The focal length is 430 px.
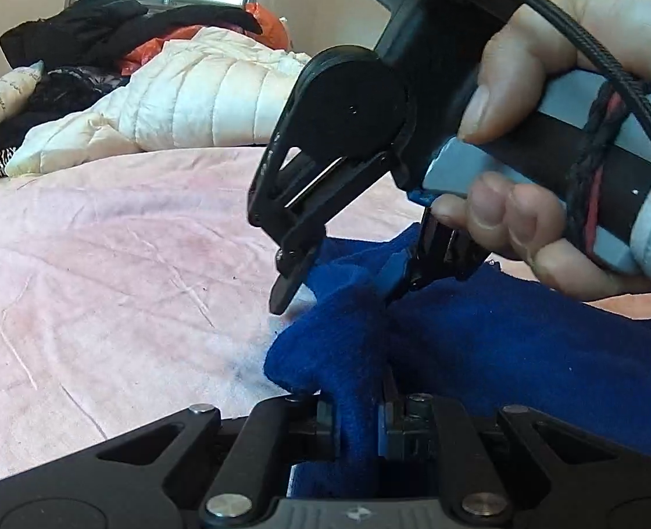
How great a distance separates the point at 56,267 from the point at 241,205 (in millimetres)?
170

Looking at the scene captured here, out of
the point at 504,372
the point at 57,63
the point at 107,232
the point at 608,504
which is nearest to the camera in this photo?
the point at 608,504

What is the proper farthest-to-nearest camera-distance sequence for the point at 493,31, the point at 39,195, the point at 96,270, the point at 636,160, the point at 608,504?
the point at 39,195, the point at 96,270, the point at 493,31, the point at 636,160, the point at 608,504

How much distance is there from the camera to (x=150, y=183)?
0.434 metres

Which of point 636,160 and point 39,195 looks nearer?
point 636,160

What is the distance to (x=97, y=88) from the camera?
66.0 centimetres

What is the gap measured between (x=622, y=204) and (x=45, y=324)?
0.832ft

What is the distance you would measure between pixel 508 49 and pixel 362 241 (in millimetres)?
237

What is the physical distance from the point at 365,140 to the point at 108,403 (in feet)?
0.507

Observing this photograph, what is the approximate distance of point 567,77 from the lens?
0.096 meters

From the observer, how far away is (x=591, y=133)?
86mm

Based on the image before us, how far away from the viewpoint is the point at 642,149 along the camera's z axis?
7.5 centimetres

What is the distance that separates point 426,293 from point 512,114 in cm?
17.1

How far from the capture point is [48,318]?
204 mm

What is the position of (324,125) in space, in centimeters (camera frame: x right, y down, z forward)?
(-0.1, -5.0, 15.1)

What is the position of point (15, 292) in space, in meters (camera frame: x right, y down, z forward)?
(-0.188, 0.016, 0.214)

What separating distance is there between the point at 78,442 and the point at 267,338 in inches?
4.57

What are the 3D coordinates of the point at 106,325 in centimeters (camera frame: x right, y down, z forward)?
(-11.8, 3.2, 21.2)

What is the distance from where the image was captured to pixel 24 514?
0.155 ft

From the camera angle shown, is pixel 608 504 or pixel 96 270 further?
pixel 96 270

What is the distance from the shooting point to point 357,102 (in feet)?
0.478

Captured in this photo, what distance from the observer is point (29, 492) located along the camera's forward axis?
53 mm
